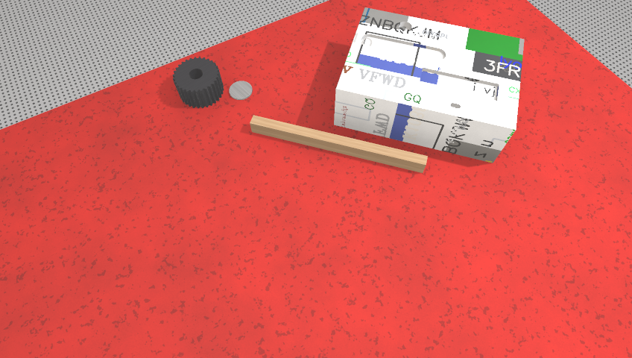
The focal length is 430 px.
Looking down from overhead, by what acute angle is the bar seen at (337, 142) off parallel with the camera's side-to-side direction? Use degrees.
16
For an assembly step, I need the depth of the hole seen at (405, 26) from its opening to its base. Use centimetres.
0.5
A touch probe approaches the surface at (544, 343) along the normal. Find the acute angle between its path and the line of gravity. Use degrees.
0
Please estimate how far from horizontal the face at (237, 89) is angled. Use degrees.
0
